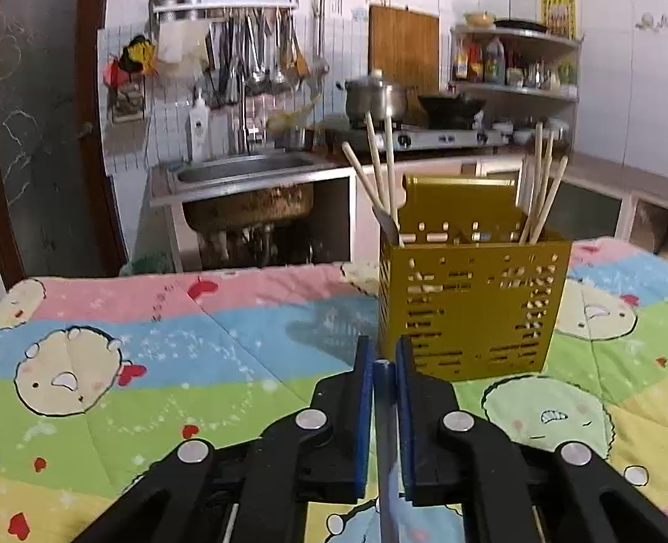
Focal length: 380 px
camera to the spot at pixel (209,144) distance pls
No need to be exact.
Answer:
1.4 m
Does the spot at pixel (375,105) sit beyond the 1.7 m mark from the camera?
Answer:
No
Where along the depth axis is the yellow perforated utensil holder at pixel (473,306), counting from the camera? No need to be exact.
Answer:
0.3 m
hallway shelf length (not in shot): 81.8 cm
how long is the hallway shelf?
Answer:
81.8 cm
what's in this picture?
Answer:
A black and blue gripper holds a thin grey item in front of a yellow perforated holder with sticks in it, on a cartoon-print cloth in a kitchen.
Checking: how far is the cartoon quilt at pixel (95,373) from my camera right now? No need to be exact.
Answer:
0.3 m
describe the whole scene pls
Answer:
A two-fingered gripper reaches in from the bottom over a striped pastel cloth printed with cartoon faces and hearts, with a thin grey item between its fingers. A mustard-yellow slotted holder with light sticks at both ends stands on the cloth. Behind it is a kitchen with a sink, hanging utensils, a pot and pan on a stove, and corner shelves of bottles.
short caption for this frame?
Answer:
Gripper at a yellow utensil holder in a kitchen
